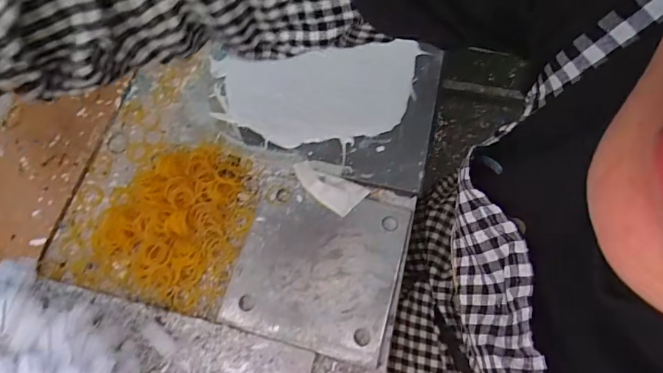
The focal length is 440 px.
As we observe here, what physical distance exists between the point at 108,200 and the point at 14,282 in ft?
0.465

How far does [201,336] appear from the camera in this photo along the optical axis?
500mm

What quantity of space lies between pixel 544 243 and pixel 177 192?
437 millimetres

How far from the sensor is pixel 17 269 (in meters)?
0.503

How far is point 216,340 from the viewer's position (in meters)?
0.499

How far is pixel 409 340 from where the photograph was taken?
561 millimetres

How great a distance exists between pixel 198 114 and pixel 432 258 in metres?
0.382

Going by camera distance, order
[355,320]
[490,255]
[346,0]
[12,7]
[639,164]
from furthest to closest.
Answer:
[355,320], [490,255], [346,0], [12,7], [639,164]

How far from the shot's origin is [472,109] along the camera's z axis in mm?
1494

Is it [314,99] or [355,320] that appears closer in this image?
[355,320]

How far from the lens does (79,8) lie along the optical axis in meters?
0.232

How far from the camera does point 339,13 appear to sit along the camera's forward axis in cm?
26.4

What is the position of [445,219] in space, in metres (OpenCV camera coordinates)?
(0.159, 0.047, 0.612)

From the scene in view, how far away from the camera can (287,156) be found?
1.942 ft

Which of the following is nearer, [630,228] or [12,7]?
[630,228]

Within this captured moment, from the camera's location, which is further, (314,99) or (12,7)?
(314,99)

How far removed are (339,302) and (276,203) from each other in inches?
5.85

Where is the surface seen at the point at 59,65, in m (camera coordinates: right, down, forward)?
(-0.170, -0.076, 0.273)

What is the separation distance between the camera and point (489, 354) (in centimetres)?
29.6

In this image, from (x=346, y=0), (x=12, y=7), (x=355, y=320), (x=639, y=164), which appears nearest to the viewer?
(x=639, y=164)

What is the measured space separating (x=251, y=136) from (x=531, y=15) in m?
0.416

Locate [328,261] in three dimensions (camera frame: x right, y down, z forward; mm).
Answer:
(-3, 91, 531)

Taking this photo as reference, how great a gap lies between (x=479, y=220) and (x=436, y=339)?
0.977ft
